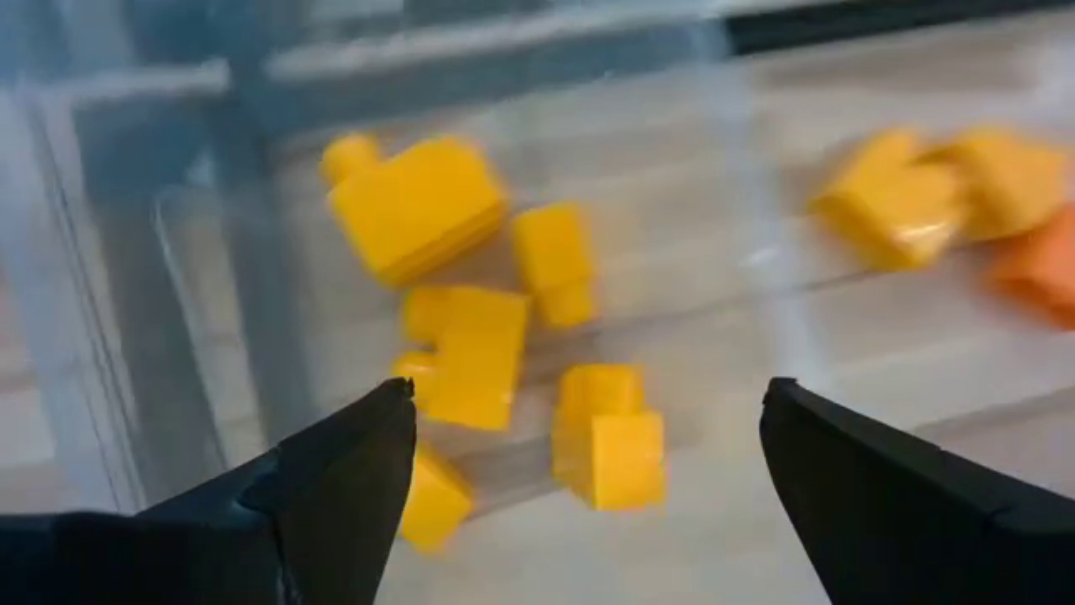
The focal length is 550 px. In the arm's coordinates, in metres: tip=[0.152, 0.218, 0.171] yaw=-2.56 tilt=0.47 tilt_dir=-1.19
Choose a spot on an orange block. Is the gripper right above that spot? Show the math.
Orange block: pixel (1032, 274)
Going straight down, the gripper lands at: (528, 380)
Error right in the picture ~ 0.271 m
Error up in the picture ~ 0.057 m
Picture right, in the arm's axes = (cos(yaw), sin(yaw)) = (cos(-2.56), sin(-2.56)) = (-0.836, -0.549)
Picture up, in the arm's axes = (-sin(yaw), cos(yaw)) = (0.549, -0.836)
Move = error right * picture right + error up * picture up = 0.271 * (-0.836, -0.549) + 0.057 * (0.549, -0.836) = (-0.195, -0.196) m
Target = tip + move = (0.152, 0.218) + (-0.195, -0.196) = (-0.043, 0.022) m
Length of the move = sqrt((-0.195)**2 + (-0.196)**2) = 0.276 m
Lined up (within 0.02 m)? 0.276 >= 0.02, so no
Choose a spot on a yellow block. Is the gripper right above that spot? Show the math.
Yellow block: pixel (555, 254)
Going straight down, the gripper lands at: (528, 380)
Error right in the picture ~ 0.009 m
Error up in the picture ~ 0.060 m
Picture right, in the arm's axes = (cos(yaw), sin(yaw)) = (cos(-2.56), sin(-2.56)) = (-0.836, -0.549)
Picture up, in the arm's axes = (-sin(yaw), cos(yaw)) = (0.549, -0.836)
Move = error right * picture right + error up * picture up = 0.009 * (-0.836, -0.549) + 0.060 * (0.549, -0.836) = (0.025, -0.055) m
Target = tip + move = (0.152, 0.218) + (0.025, -0.055) = (0.177, 0.163) m
Length of the move = sqrt(0.025**2 + (-0.055)**2) = 0.060 m
Lined up (within 0.02 m)? 0.060 >= 0.02, so no
